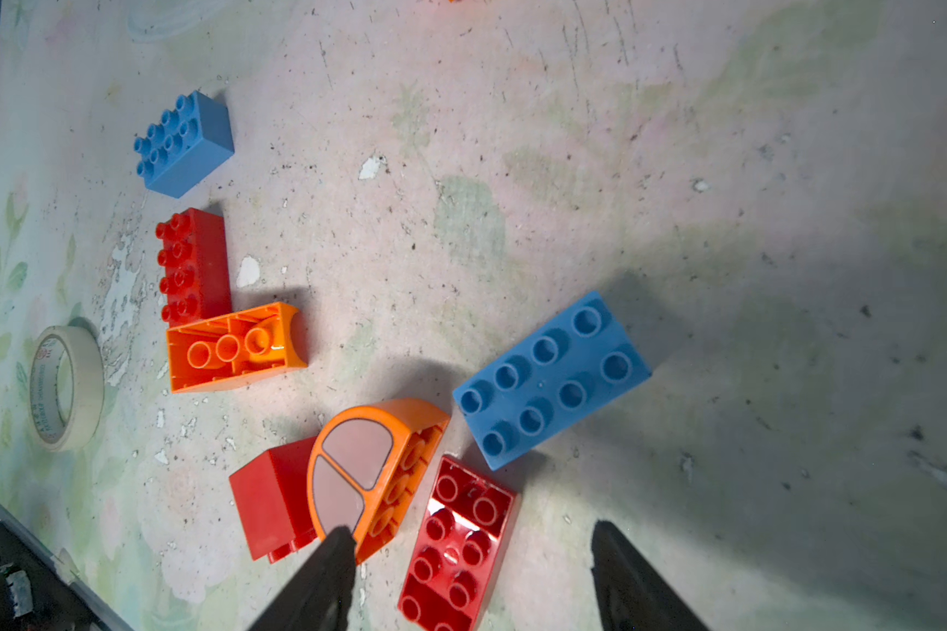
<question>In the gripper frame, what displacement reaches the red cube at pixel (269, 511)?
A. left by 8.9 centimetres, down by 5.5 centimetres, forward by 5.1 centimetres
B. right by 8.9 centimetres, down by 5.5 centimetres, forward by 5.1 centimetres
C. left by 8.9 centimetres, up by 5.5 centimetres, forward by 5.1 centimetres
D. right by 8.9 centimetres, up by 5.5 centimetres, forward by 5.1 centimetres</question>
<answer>A</answer>
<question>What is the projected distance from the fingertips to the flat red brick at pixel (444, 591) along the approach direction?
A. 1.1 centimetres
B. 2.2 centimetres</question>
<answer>B</answer>
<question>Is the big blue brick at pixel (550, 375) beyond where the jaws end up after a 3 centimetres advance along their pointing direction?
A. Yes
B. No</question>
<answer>A</answer>
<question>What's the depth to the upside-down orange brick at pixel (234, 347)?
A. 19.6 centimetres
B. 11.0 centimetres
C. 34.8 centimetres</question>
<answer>A</answer>
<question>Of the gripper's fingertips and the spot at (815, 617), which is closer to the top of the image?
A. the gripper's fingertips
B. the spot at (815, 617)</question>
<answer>A</answer>
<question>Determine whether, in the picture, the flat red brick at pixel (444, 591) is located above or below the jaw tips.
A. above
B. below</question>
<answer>B</answer>
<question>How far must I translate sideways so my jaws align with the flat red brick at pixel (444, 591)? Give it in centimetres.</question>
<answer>Left by 0.8 centimetres.</answer>
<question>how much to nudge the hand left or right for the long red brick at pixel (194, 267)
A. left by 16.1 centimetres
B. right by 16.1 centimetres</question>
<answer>A</answer>
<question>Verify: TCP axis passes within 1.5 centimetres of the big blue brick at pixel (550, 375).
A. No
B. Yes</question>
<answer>A</answer>
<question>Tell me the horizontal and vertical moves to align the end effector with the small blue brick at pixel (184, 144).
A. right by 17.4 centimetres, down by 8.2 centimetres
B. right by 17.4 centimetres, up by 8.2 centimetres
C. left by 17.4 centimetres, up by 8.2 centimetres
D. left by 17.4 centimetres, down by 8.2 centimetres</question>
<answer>C</answer>
